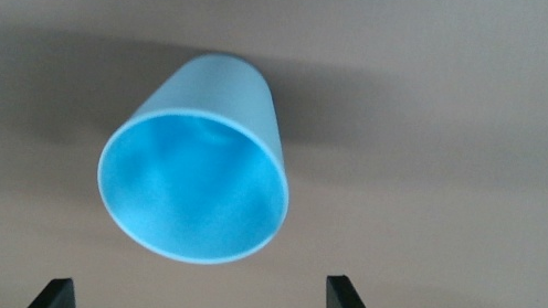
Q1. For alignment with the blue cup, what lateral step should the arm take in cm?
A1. 0.9 centimeters to the left

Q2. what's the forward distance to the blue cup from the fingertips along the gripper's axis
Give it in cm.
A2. 6.4 centimeters

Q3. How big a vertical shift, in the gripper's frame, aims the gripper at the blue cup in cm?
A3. 2.6 centimeters up

